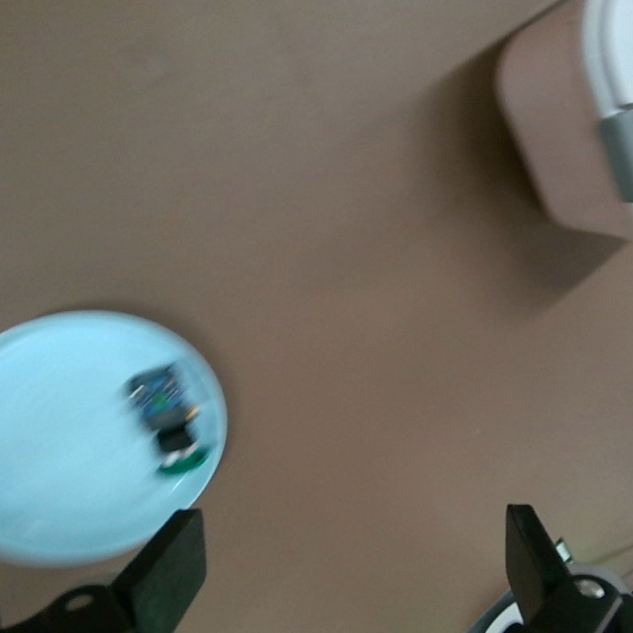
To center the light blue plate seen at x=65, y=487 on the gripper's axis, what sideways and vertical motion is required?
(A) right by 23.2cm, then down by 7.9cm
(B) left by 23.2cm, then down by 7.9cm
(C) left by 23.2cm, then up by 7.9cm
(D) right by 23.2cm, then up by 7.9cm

B

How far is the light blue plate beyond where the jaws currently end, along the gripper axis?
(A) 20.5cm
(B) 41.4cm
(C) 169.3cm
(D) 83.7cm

A

